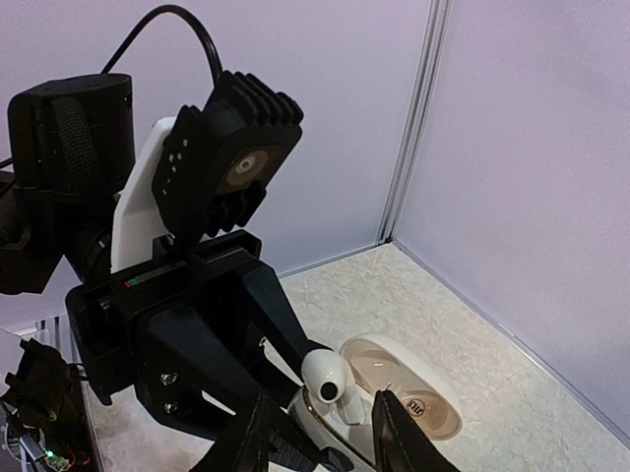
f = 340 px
The range from the camera to point (538, 449) is 37.2 cm.
Measured point to point, point (538, 449) and point (389, 382) are 50.9 cm apart.
The range from the camera to point (414, 108) is 68.0 cm.
